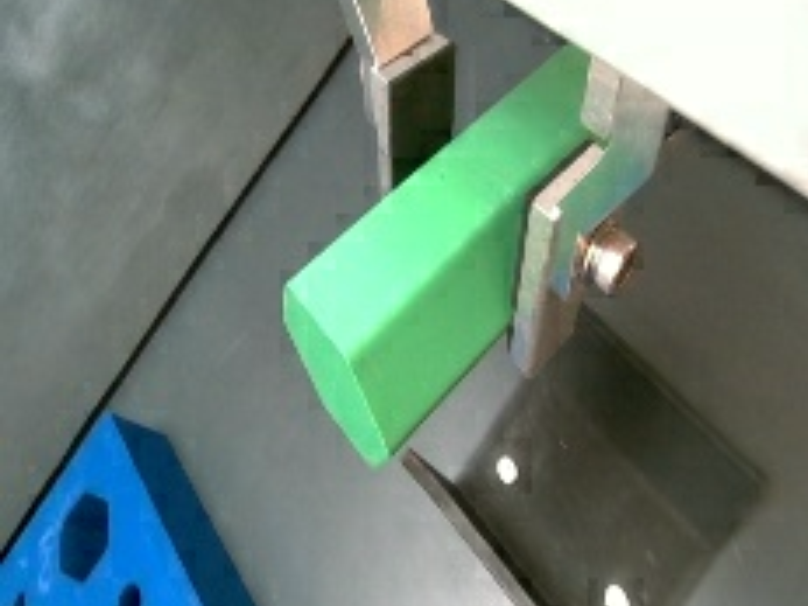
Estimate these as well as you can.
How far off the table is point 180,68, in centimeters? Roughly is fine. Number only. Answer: 6
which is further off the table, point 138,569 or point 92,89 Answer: point 92,89
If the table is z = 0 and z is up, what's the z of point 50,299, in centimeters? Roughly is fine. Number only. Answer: 5
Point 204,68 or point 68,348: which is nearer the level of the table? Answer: point 68,348
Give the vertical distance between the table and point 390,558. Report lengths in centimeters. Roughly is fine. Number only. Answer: 0
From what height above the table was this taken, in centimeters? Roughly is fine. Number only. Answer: 31
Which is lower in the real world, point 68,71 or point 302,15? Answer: point 302,15
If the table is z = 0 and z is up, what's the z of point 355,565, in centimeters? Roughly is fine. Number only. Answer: 0
